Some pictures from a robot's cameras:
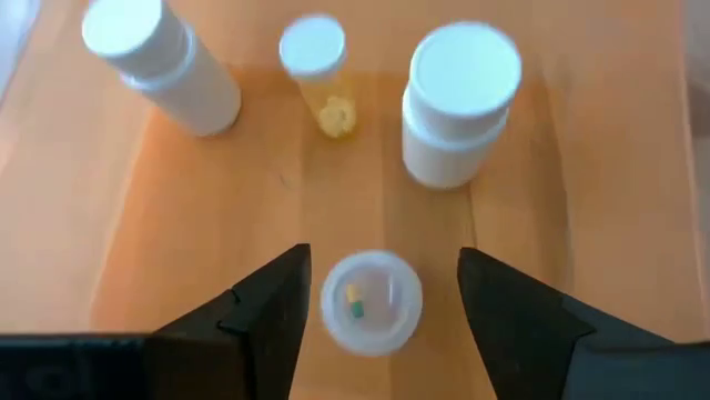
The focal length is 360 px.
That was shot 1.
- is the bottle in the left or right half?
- left
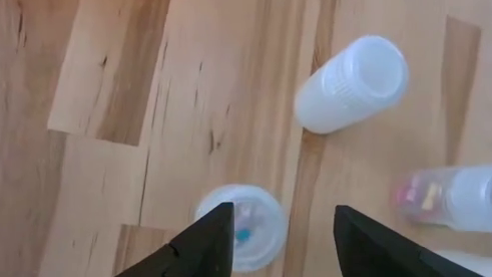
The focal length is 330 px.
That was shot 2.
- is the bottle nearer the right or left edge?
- right
